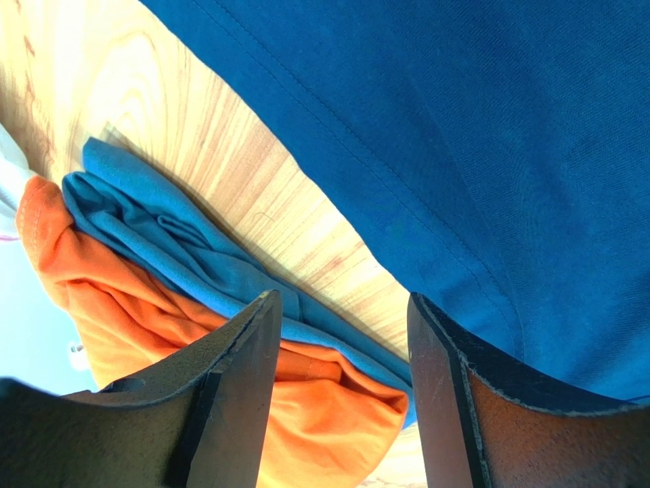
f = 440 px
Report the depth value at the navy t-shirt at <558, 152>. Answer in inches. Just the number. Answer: 5.2
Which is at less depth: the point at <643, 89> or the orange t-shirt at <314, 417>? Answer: point at <643, 89>
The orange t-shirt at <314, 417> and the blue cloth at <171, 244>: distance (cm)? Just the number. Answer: 11.6
